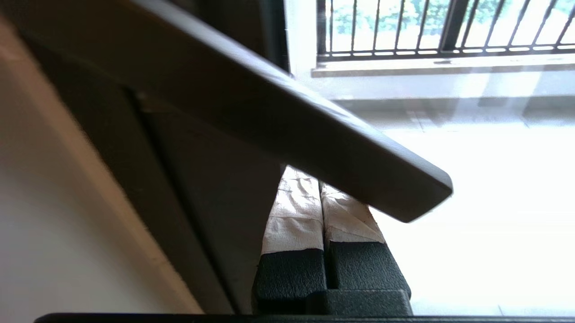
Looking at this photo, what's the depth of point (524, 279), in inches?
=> 40
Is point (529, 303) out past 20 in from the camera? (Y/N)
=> Y.
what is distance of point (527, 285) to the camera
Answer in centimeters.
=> 101
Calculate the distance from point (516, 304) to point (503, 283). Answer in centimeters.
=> 7
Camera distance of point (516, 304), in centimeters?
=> 97
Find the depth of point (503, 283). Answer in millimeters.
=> 1020
